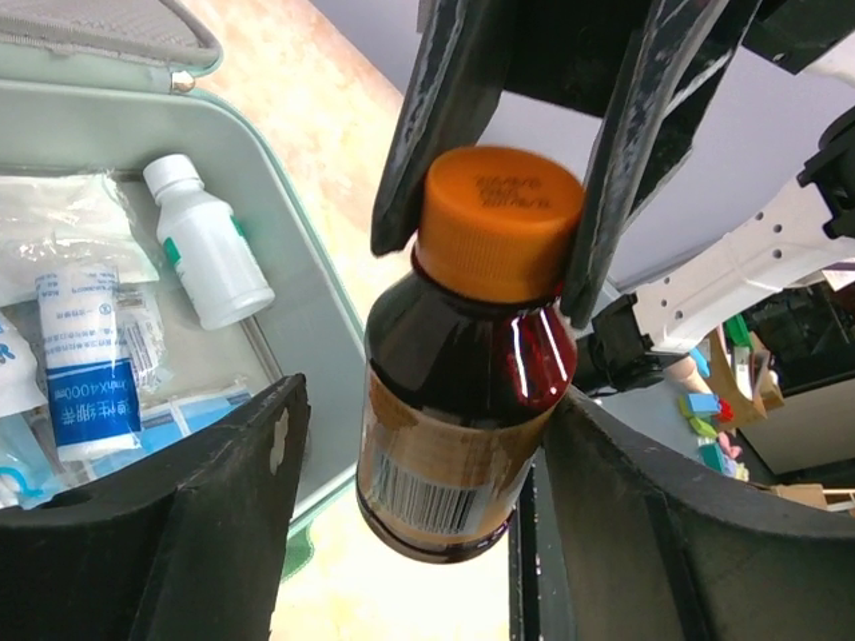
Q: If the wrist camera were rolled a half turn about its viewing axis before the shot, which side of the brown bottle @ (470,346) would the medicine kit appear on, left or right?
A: Right.
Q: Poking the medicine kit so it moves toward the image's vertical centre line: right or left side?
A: Left.
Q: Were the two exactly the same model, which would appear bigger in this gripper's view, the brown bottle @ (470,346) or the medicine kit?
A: The brown bottle.
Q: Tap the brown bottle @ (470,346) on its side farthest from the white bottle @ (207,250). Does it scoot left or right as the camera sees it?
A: Left.
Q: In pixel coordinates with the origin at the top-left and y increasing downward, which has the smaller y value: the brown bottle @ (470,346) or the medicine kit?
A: The medicine kit.
